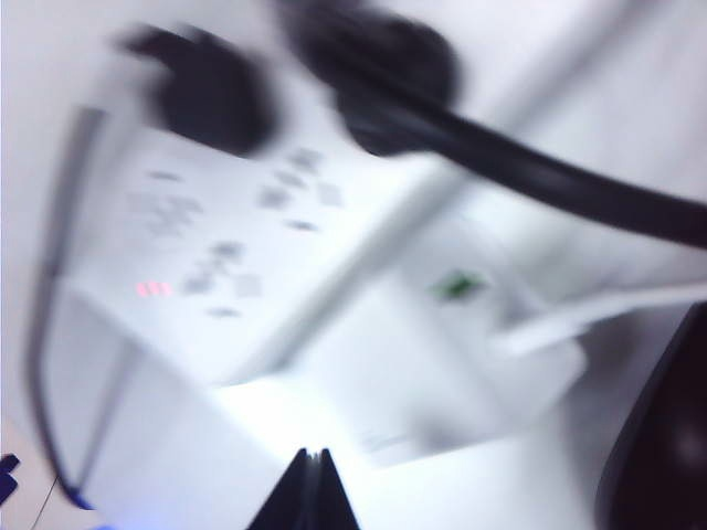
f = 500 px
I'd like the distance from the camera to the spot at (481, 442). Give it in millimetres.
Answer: 169 mm
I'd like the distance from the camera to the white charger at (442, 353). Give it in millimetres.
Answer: 175 mm
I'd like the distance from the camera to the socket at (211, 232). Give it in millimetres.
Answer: 179 mm
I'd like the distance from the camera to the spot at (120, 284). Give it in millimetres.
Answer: 235 mm
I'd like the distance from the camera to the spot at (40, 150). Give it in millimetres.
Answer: 261 mm
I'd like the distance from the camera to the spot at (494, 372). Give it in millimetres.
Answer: 168 mm
